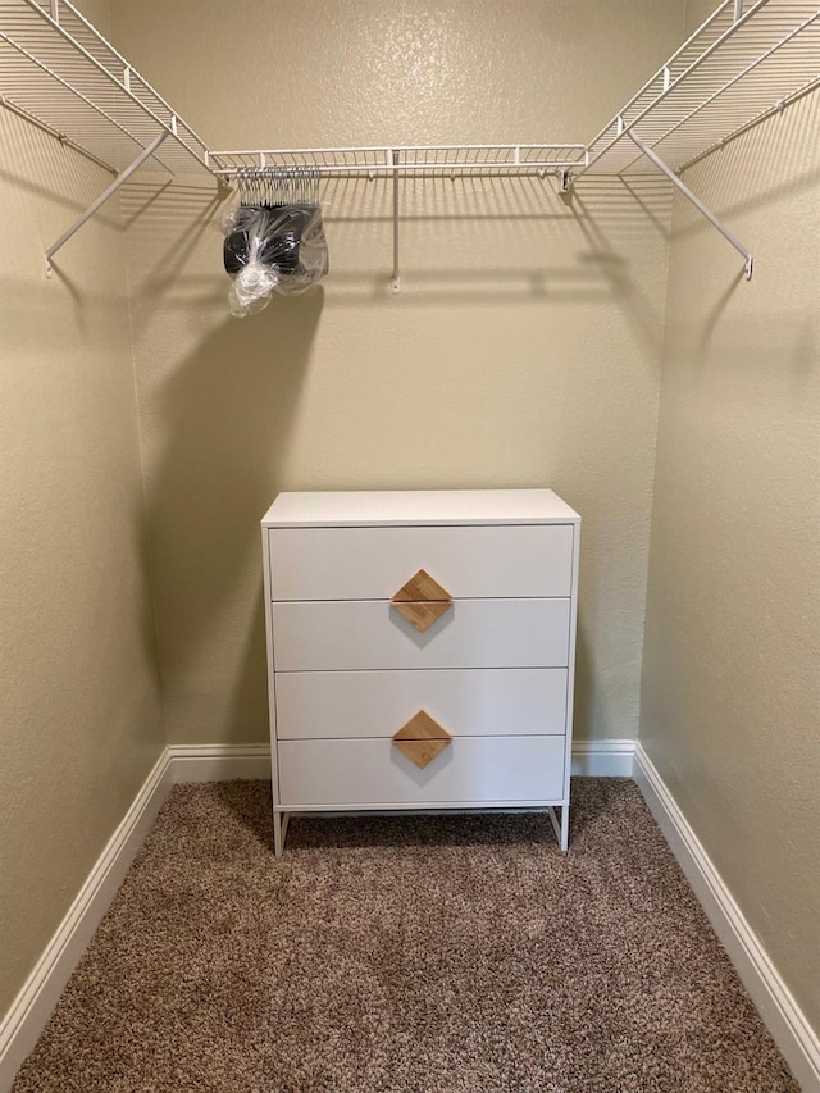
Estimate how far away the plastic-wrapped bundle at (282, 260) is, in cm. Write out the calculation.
Endpoints: (243, 203), (243, 318)
Real span: about 24.8 cm
Span in the image = 318 - 203 = 115 px
Focal length: about 730 px
Depth = focal length * real span / span in the image = 730 * 24.8 / 115 = 157.4 cm
